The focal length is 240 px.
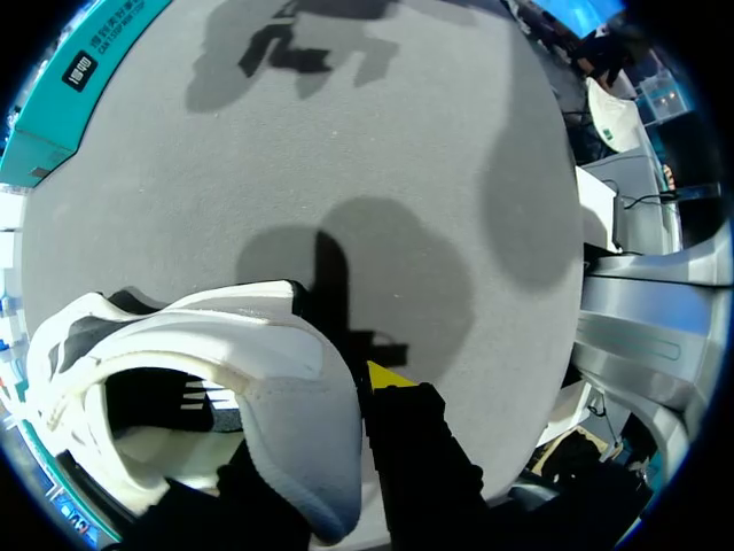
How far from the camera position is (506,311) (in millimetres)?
164

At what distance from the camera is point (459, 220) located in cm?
15.7

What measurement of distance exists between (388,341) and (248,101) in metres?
0.21

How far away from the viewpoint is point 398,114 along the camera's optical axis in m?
0.15

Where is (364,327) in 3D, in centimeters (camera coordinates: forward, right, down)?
(15.4, 0.3, 3.4)

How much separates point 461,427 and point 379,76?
0.984ft

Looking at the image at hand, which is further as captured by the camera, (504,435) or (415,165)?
(504,435)

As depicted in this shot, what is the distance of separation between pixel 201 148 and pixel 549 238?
29.7 centimetres

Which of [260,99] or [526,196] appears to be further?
[526,196]

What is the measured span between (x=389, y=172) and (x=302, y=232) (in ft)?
0.23

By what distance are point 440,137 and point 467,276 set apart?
10.4 cm

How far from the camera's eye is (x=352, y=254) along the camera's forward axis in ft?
0.50

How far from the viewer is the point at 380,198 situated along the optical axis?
15.1cm

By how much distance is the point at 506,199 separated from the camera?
16.0 centimetres

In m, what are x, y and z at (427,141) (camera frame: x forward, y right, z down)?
(0.152, 0.049, -0.096)

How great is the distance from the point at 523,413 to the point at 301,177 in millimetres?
290

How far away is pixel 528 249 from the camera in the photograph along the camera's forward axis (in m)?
0.16

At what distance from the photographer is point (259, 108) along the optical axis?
139 millimetres

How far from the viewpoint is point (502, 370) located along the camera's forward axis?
0.17 m

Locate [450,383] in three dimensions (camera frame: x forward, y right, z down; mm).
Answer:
(163, 69, 83)
